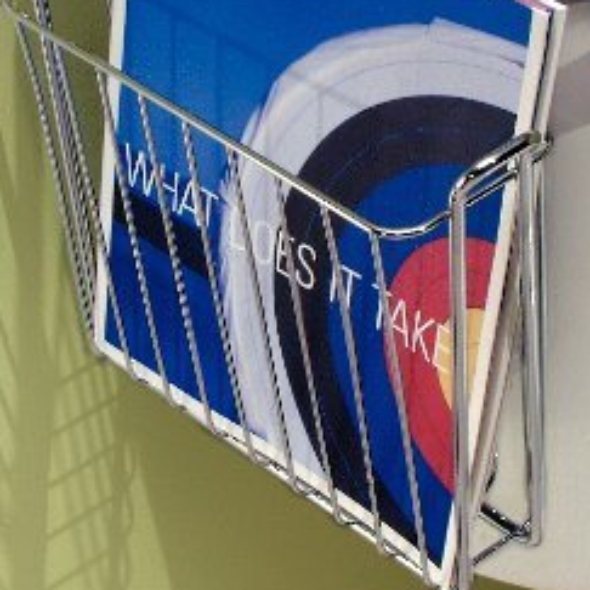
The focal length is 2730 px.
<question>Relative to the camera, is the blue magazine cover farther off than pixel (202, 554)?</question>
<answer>no</answer>
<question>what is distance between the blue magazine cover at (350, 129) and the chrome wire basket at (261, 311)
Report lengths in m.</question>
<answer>0.11</answer>
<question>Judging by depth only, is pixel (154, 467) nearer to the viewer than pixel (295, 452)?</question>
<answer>no</answer>
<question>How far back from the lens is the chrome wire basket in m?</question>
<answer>1.28</answer>
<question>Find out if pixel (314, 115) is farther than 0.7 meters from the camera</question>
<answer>yes</answer>
